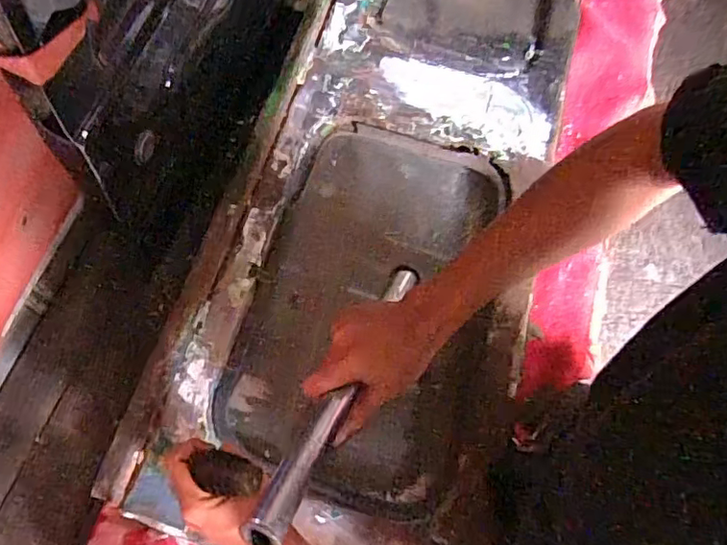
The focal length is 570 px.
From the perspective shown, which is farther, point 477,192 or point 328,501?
point 477,192

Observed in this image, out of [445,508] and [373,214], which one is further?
[373,214]

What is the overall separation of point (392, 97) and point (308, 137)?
0.439ft

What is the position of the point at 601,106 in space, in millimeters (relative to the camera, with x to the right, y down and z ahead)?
(351, -253, 898)

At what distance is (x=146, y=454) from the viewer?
1.823ft

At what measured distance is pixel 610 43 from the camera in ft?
3.106

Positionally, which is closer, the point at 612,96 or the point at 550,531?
the point at 550,531

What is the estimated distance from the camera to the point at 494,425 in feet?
2.075

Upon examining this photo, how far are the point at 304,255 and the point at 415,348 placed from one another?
0.769ft

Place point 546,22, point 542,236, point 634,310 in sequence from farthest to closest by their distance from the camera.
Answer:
1. point 634,310
2. point 546,22
3. point 542,236

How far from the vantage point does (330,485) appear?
1.960ft

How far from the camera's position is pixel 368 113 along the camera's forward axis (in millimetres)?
760

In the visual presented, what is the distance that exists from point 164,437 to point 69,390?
0.595 feet

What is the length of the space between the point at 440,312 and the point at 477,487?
213 mm

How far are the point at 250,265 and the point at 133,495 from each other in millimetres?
268

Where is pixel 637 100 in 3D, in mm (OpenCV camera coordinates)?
(400, -260, 896)

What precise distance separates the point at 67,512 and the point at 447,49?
774mm

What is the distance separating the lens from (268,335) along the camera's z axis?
64.3 centimetres

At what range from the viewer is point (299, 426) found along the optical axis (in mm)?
629

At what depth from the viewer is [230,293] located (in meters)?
0.638

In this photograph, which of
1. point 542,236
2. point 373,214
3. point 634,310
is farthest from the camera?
point 634,310

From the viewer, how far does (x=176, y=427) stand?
579 millimetres

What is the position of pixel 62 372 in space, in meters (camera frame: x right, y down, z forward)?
(-0.372, 0.124, 0.666)
